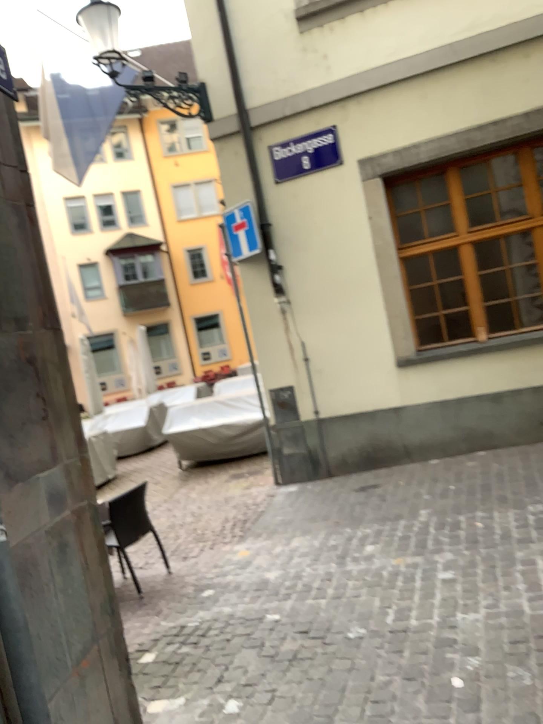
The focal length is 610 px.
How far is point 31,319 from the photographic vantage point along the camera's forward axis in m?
2.35

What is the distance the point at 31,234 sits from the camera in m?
2.43

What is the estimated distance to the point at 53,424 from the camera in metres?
2.37

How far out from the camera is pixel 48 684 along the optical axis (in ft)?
6.65

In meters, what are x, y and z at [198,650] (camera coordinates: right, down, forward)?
(-0.42, 1.64, 3.45)

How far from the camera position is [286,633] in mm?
3383

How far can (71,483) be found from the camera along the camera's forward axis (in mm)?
2395

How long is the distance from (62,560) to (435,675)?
1.67 meters

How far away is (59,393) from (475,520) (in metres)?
3.24

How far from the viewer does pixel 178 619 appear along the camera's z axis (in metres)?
3.99

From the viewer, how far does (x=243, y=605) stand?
12.9ft

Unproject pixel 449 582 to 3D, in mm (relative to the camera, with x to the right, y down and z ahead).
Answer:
(1026, 1291, 3535)

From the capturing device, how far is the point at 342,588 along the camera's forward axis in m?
3.82

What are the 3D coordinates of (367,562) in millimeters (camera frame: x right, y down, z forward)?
(646, 1377, 4141)
